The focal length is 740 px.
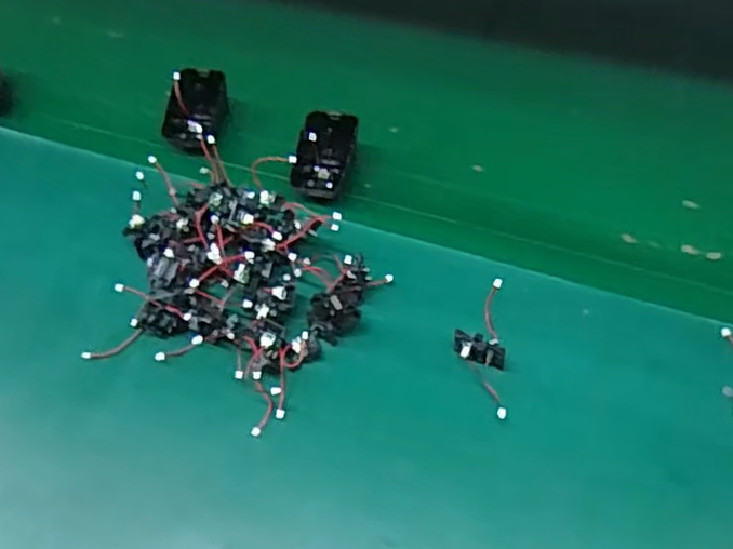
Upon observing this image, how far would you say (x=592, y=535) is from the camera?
41.7 cm

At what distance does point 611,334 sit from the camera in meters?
0.486

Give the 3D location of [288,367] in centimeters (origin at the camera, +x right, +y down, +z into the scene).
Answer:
(-5.1, 6.1, 48.4)

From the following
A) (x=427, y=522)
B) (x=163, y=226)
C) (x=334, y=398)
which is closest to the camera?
(x=427, y=522)

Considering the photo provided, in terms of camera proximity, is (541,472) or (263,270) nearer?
(541,472)

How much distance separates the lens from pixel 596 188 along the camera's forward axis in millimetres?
587

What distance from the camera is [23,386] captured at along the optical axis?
1.635ft

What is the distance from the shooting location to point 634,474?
43.0cm

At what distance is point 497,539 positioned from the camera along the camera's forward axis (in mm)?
418

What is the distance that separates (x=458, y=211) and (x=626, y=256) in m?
0.130

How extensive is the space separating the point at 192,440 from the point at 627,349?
11.13 inches

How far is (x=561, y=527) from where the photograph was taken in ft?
1.380

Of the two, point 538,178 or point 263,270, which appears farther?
point 538,178

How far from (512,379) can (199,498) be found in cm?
20.6

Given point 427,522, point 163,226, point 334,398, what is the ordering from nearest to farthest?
1. point 427,522
2. point 334,398
3. point 163,226

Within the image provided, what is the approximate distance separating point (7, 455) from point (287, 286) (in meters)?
0.206

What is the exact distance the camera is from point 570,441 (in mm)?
446

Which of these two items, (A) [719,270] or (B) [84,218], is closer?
(A) [719,270]

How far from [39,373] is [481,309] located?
0.992 feet

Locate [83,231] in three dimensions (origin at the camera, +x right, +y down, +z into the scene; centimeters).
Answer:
(-21.2, -3.2, 55.6)

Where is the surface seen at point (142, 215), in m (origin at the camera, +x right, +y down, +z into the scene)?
(-0.166, -0.044, 0.550)

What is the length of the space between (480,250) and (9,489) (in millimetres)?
350

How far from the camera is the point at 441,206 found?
584 mm
